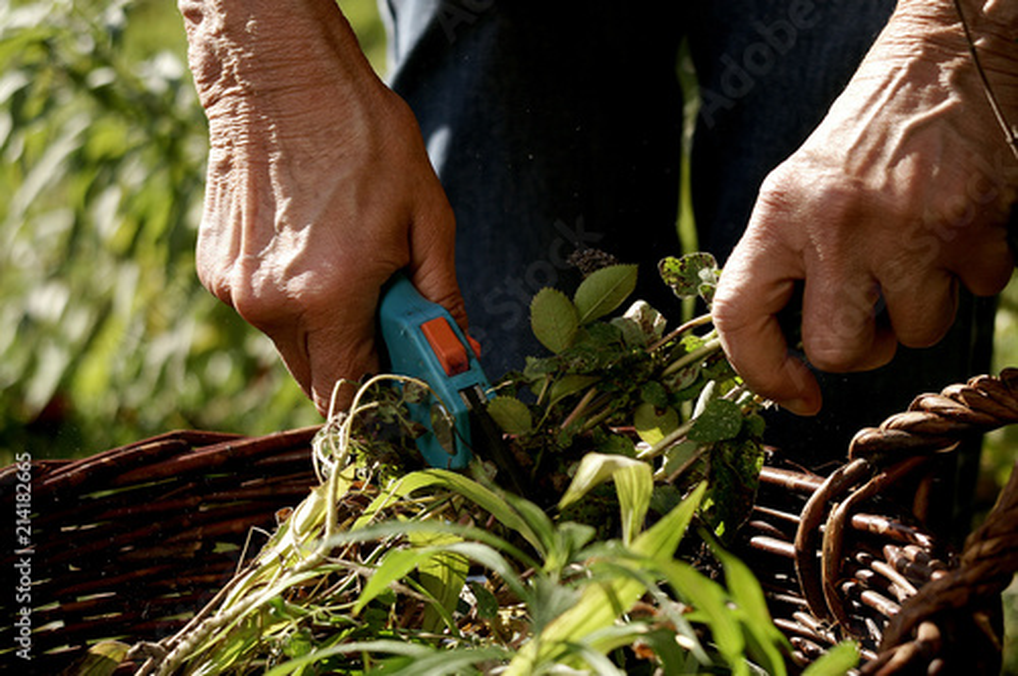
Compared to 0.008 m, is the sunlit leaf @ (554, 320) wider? yep
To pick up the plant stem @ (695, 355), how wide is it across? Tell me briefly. 0.004 m or so.
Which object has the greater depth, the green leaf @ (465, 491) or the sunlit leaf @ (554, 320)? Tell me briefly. Probably the sunlit leaf.
